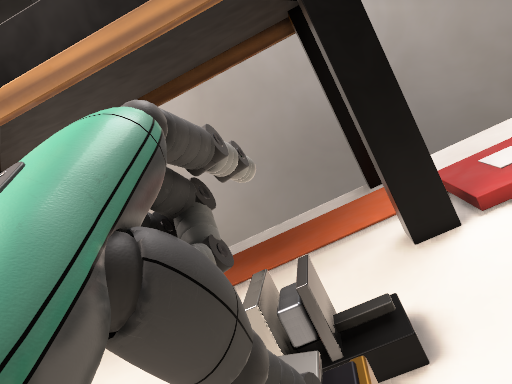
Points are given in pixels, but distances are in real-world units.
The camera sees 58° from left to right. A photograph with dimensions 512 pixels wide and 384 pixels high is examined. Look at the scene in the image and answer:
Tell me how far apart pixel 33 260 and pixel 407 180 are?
61.6cm

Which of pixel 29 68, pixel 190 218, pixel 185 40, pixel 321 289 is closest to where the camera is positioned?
pixel 190 218

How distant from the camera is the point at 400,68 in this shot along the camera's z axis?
1877 millimetres

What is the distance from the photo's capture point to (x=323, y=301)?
434mm

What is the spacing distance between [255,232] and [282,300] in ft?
5.35

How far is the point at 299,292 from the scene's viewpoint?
0.40 meters

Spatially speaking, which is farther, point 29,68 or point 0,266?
point 29,68

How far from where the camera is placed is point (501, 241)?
21.44 inches

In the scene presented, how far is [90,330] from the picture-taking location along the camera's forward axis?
0.08 metres

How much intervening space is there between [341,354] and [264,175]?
1628mm

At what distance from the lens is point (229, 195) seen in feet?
6.72

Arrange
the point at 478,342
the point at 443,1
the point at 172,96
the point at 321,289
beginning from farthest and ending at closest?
the point at 443,1, the point at 172,96, the point at 321,289, the point at 478,342

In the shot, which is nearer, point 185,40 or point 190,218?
point 190,218

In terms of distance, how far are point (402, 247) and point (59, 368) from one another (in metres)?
0.65

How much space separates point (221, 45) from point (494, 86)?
1291mm

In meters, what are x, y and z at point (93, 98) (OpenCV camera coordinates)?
(-0.352, -0.203, 0.994)

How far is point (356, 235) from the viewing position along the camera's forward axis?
831mm

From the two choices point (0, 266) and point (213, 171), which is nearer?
point (0, 266)

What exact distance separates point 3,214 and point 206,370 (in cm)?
5.7

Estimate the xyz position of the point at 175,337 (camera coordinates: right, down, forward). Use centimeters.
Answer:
(-1.7, 3.2, 10.0)

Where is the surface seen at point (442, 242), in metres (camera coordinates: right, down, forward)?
(0.253, 0.069, 0.623)

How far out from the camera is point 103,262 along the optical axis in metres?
0.09

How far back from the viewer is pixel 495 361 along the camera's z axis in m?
0.36
